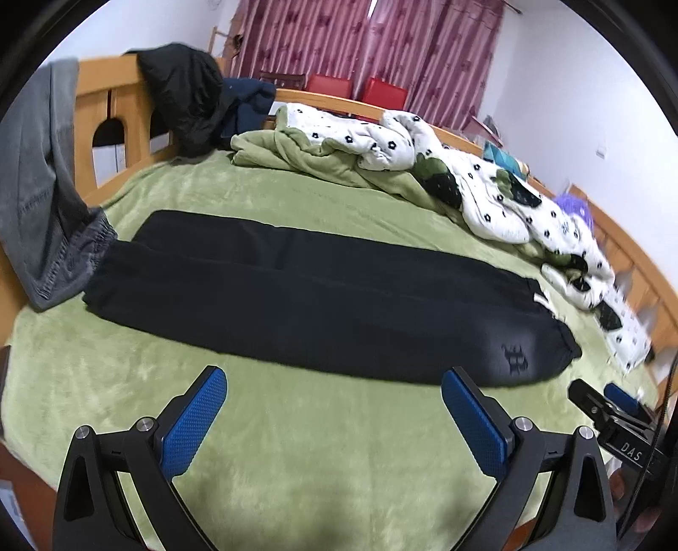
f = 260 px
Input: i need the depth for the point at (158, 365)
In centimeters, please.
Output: 24.4
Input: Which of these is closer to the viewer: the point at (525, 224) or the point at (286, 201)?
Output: point at (286, 201)
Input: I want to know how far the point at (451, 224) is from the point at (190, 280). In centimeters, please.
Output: 73.3
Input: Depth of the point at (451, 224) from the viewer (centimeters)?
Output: 74.3
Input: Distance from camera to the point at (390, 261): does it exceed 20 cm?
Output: yes
